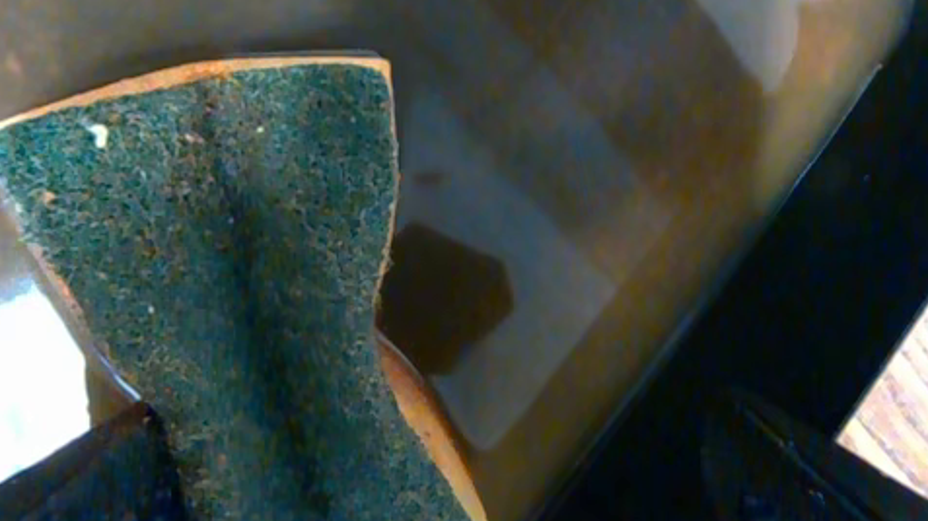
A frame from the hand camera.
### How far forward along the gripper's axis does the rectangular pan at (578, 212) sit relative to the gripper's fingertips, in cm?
4.7cm

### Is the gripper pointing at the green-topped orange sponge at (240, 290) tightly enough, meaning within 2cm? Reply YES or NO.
NO

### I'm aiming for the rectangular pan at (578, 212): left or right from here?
right

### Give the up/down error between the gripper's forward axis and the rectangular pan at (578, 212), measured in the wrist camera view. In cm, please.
up: 1.0cm

